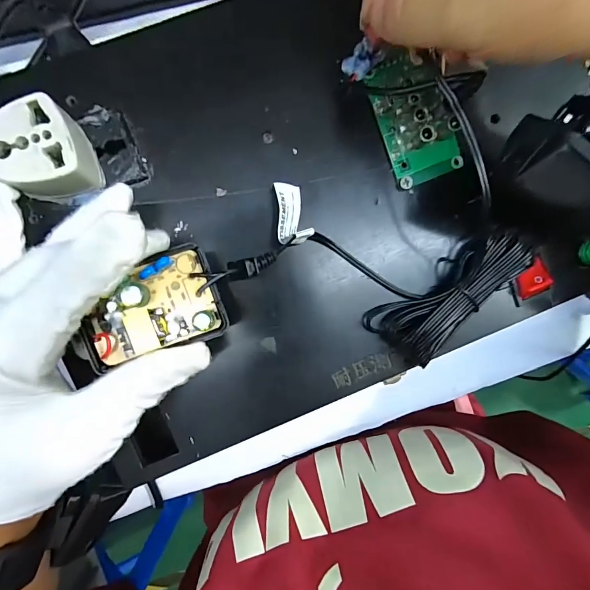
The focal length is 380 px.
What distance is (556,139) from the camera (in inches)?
6.48

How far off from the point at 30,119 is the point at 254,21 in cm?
12.5

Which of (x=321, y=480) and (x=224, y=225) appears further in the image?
(x=321, y=480)

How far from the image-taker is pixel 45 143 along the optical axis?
167 millimetres

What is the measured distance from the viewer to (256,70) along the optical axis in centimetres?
21.7

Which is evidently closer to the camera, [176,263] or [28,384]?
[28,384]

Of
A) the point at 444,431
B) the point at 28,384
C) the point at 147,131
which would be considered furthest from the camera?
the point at 444,431

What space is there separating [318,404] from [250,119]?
16.8cm

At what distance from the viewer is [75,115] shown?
19.6cm

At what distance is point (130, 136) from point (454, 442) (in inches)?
10.36

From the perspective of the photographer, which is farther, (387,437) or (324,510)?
(387,437)

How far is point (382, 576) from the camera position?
0.19 metres

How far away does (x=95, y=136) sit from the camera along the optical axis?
197 millimetres

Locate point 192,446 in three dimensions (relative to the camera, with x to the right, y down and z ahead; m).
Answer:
(-0.060, 0.088, 0.208)

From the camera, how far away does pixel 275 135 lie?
0.22 metres

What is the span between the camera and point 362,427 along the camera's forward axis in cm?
28.2

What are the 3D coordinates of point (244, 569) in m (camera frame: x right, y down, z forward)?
(-0.030, 0.164, 0.209)

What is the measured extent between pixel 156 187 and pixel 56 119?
2.02 inches

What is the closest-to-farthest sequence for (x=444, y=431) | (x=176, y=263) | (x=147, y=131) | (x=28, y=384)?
(x=28, y=384) → (x=176, y=263) → (x=147, y=131) → (x=444, y=431)

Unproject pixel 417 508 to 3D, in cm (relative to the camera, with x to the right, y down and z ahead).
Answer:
(7.1, 12.6, 21.2)

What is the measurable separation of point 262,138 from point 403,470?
216 mm

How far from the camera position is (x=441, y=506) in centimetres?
20.6
